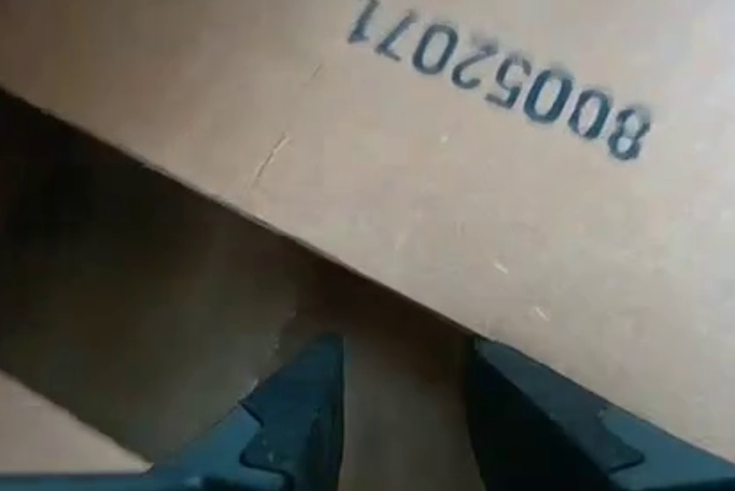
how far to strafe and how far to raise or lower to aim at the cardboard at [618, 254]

right by 38 mm; up by 21 mm

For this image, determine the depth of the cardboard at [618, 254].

approx. 105 mm

